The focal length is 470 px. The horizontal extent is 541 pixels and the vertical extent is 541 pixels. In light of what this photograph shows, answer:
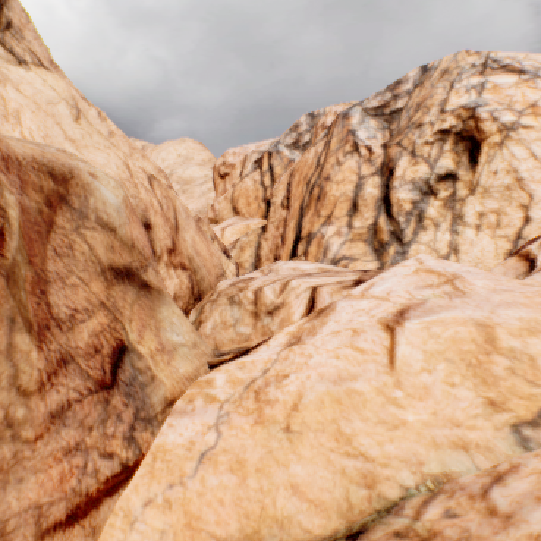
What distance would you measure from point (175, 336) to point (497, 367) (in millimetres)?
5886

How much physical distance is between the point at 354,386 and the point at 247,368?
202cm

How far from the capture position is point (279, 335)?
9.08m

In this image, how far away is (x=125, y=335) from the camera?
7941mm

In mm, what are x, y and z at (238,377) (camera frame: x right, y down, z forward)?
(-533, 1797, 8118)

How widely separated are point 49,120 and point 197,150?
48.3m

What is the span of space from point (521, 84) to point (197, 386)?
17995 millimetres

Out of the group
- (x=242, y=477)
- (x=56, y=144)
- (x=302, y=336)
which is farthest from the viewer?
(x=56, y=144)

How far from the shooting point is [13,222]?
613 cm

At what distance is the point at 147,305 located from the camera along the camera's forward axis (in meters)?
9.33

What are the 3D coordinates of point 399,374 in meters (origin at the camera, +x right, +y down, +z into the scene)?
(1.90, 1.51, 6.90)

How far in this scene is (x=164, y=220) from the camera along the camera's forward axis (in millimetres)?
13129

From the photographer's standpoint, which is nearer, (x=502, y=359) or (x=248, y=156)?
(x=502, y=359)

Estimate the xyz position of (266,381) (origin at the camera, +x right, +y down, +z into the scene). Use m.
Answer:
(-0.06, 1.78, 7.72)

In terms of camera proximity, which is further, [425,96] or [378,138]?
[378,138]

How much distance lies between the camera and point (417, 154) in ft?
64.0

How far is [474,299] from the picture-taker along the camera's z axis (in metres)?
7.80

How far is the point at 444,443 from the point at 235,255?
1026 inches

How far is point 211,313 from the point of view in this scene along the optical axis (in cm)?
1148

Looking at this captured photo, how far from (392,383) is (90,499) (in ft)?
14.5

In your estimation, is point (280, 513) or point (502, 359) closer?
point (280, 513)

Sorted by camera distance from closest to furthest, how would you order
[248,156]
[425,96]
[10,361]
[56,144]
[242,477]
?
1. [10,361]
2. [242,477]
3. [56,144]
4. [425,96]
5. [248,156]

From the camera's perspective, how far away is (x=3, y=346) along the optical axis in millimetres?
5519
